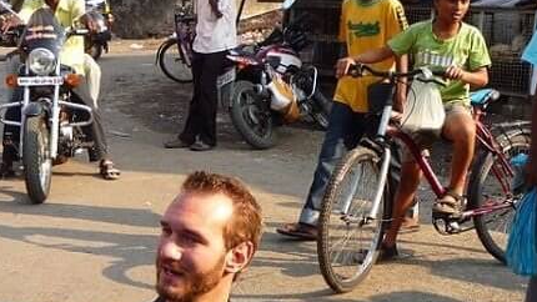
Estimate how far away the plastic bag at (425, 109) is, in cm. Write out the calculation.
Edges: (417, 79), (417, 132)
Real size ~ 30.7 cm
Size in the image = 132 - 79 = 53 px
Focal length ~ 900 px
Distance from the camera = focal length * real size / size in the image = 900 * 30.7 / 53 = 521.3 cm
